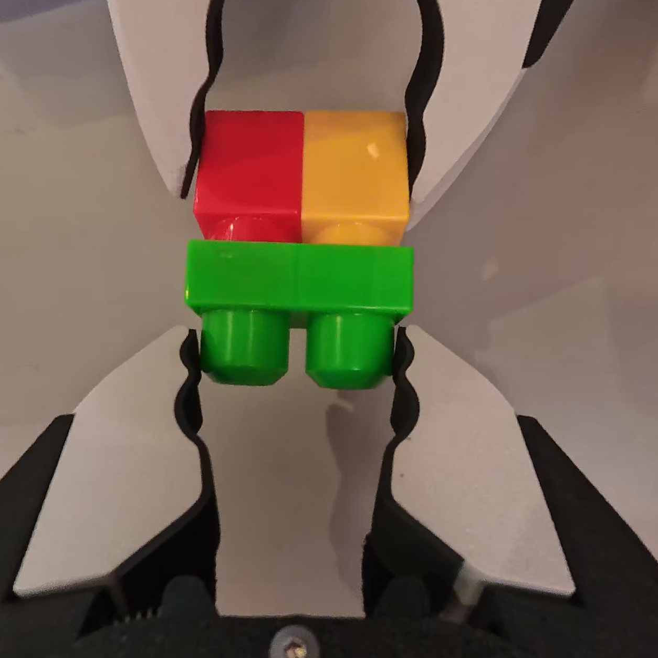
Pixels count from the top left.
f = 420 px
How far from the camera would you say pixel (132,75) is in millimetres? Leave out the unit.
110

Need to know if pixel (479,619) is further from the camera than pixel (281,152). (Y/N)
N

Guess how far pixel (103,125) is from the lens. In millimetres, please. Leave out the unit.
275

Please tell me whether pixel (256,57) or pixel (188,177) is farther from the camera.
pixel (256,57)

